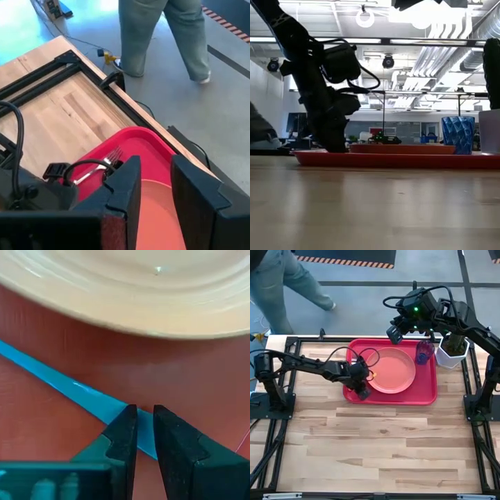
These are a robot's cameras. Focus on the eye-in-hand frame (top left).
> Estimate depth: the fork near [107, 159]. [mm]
Approximately 533mm.
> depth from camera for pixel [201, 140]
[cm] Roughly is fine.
It's about 151cm away.
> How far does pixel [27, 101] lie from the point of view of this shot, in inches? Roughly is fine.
That's 25in.
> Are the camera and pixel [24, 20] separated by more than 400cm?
no
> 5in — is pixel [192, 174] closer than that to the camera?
yes
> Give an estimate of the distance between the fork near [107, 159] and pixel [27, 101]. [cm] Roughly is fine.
approx 30cm
